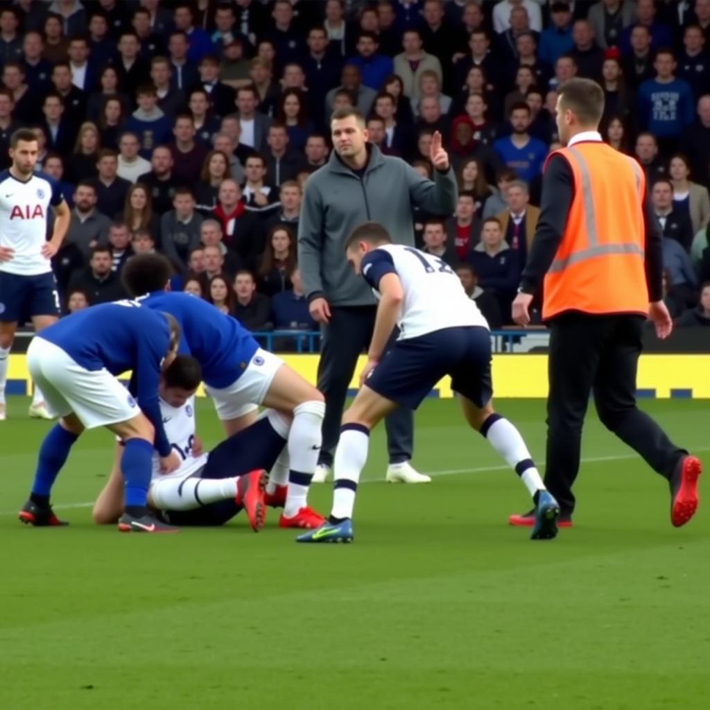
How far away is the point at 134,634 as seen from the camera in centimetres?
1396

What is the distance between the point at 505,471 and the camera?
89.5 feet

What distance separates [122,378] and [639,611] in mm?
28549

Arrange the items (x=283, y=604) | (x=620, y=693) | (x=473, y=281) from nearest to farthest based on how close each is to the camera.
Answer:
(x=620, y=693)
(x=283, y=604)
(x=473, y=281)

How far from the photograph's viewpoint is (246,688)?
477 inches

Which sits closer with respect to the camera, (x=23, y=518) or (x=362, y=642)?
(x=362, y=642)

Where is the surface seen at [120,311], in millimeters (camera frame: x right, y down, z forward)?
(-1093, -202, 19766)

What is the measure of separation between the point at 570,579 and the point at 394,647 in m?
3.16

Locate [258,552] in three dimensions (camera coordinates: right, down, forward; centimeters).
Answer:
(-42, 86, 1842)

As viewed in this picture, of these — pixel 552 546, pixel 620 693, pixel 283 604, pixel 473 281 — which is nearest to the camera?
pixel 620 693

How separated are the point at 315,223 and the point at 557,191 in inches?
241

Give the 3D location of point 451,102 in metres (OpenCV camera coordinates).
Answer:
(1.12, -2.93, 49.22)

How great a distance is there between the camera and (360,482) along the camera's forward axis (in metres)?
25.7

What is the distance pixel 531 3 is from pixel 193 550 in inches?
1298

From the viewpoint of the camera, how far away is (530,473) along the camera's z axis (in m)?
19.3

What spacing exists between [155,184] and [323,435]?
22.8m

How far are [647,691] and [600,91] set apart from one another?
8002 mm

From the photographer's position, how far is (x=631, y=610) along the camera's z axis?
14852mm

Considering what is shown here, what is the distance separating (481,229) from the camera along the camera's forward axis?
146 feet

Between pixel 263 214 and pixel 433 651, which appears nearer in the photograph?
pixel 433 651

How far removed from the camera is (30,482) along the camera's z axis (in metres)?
25.6

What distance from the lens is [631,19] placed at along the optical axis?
5006 cm

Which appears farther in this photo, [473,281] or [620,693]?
[473,281]
